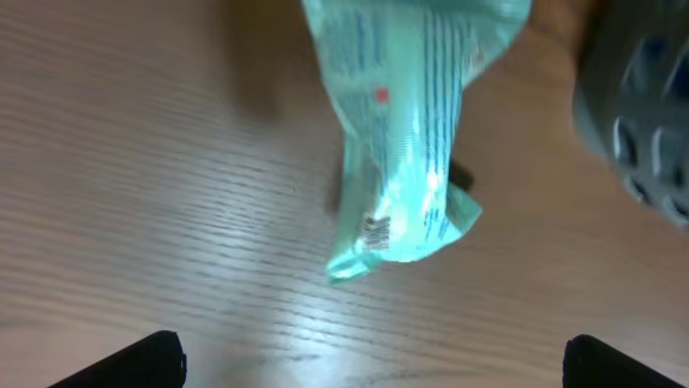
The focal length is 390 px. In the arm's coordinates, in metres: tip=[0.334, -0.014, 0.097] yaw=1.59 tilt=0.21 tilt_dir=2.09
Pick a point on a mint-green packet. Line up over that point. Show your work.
Mint-green packet: at (406, 49)
Going straight down, the gripper lands at: (334, 225)
Offset right in the image ≈ 0.024 m
Offset up in the image ≈ 0.073 m
Image right, in the arm's axes = (cos(yaw), sin(yaw)) = (cos(1.59), sin(1.59)) = (-0.019, 1.000)
Image up, in the arm's axes = (-sin(yaw), cos(yaw)) = (-1.000, -0.019)
Move = offset right × image right + offset up × image up = 0.024 × (-0.019, 1.000) + 0.073 × (-1.000, -0.019) = (-0.073, 0.023) m
Target = tip + move = (0.334, -0.014) + (-0.073, 0.023) = (0.261, 0.009) m
Distance to move = √((-0.073)² + 0.023²) = 0.077 m
Lined up before the move (within 0.02 m)? 0.077 ≥ 0.02, so no
